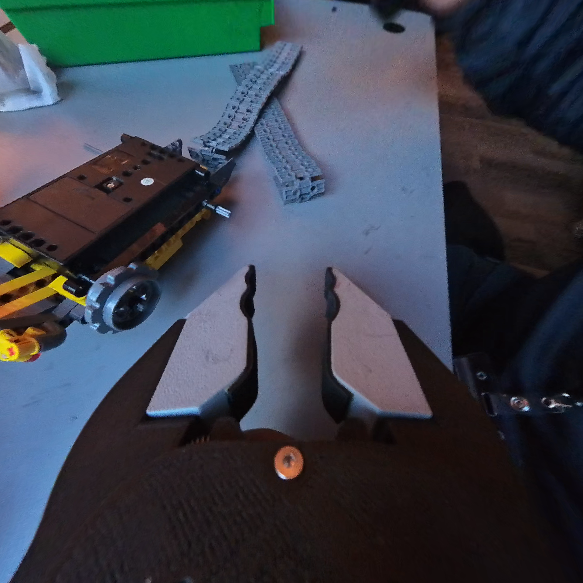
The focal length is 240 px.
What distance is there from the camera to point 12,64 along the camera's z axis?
25.9 centimetres

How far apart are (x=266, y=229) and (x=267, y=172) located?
0.230 ft

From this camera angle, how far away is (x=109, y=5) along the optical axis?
0.868ft

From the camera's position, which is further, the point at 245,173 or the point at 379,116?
the point at 379,116

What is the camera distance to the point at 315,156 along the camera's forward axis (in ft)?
0.821

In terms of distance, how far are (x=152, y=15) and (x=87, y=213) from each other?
31.0 centimetres

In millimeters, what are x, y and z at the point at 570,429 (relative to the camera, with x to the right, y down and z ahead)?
(172, 85, 150)

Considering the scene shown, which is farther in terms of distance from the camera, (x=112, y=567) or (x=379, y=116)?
(x=379, y=116)

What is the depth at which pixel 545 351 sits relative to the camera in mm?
171

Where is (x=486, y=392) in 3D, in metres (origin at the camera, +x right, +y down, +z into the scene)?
(0.140, 0.072, 0.176)

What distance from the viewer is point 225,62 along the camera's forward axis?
32.2 centimetres

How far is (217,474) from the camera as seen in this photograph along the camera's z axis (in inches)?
1.89

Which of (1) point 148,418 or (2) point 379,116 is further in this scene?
(2) point 379,116

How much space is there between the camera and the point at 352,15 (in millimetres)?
397

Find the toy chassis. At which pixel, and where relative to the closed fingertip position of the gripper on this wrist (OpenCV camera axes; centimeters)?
(104,220), offset (-10.4, -2.4, -1.6)

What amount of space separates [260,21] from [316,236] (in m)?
0.316

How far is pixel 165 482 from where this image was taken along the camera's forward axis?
4.7 centimetres

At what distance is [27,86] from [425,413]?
0.451 metres
